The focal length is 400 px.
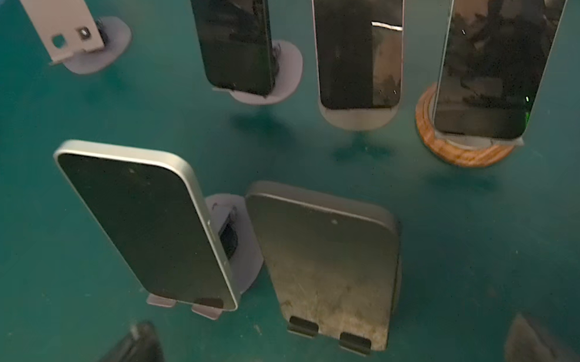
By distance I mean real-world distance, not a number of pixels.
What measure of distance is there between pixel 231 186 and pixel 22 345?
0.19 meters

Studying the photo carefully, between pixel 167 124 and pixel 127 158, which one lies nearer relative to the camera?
pixel 127 158

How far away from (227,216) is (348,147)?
121mm

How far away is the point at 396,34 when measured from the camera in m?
0.29

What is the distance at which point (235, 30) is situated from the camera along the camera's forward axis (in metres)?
0.33

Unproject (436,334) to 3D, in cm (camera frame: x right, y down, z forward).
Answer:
(10.5, 10.0, 29.2)

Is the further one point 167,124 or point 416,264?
point 167,124

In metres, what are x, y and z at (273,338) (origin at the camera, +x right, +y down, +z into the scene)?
(-0.010, 0.106, 0.315)

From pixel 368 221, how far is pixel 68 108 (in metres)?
0.41

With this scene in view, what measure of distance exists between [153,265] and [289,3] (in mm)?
326

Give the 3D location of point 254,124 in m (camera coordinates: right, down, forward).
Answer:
(-0.034, -0.055, 0.398)

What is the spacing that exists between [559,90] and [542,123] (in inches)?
1.66

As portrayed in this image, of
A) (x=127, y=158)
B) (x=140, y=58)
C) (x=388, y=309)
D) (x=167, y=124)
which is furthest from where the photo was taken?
(x=140, y=58)

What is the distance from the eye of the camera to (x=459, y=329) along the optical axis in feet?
0.95

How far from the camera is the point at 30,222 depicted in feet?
1.31

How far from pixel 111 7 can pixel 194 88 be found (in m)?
0.20

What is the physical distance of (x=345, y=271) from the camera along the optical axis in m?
0.20

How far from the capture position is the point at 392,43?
0.975 ft

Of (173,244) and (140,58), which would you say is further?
(140,58)

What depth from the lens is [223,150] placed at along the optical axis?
1.288ft

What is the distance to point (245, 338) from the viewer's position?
0.32m

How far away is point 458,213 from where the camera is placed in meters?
0.32

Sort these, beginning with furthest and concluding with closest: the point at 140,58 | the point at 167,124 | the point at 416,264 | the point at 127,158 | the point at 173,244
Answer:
the point at 140,58 → the point at 167,124 → the point at 416,264 → the point at 173,244 → the point at 127,158
